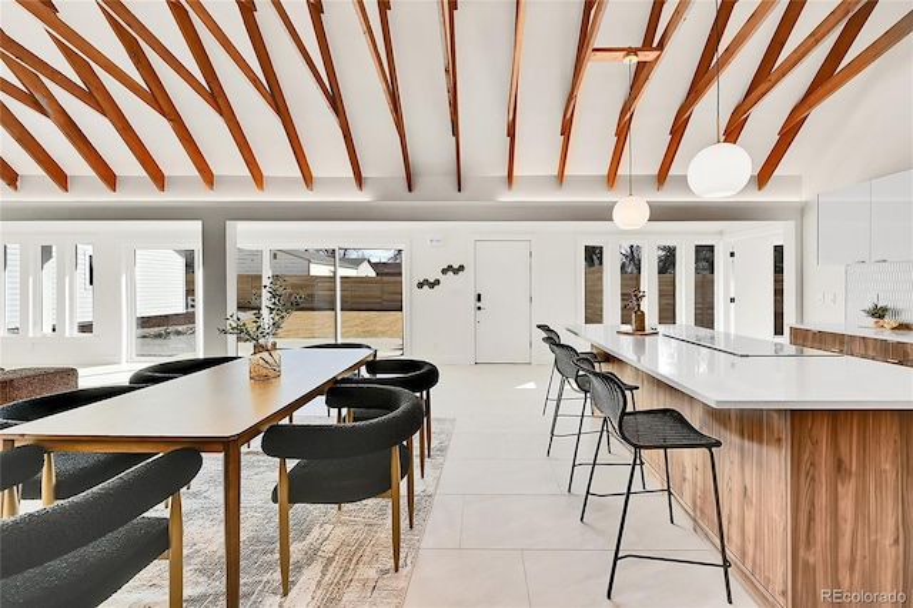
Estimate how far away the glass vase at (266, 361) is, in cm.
271.7
